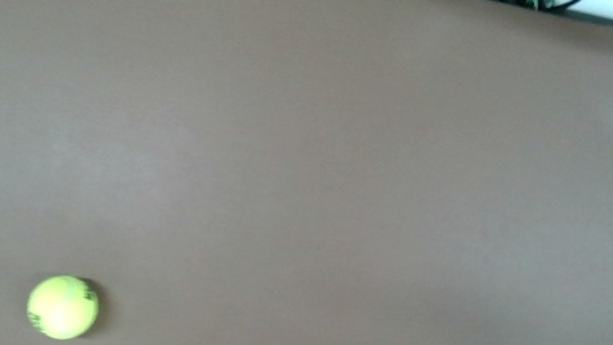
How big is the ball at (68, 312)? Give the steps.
Actual size: about 7.0 cm
Endpoints: (39, 283), (86, 330)
Size in pixels = sqrt((86 - 39)^2 + (330 - 283)^2) = 66 px
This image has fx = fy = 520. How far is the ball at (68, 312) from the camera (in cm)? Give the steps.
Depth = focal length * actual size / size in pixels = 520 * 7.0 / 66 = 55.2 cm
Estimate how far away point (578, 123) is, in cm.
57.8
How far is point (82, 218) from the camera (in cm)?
59.4
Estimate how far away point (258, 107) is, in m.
0.587
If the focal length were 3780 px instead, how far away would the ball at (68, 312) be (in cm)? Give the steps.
Depth = focal length * actual size / size in pixels = 3780 * 7.0 / 66 = 400.9 cm
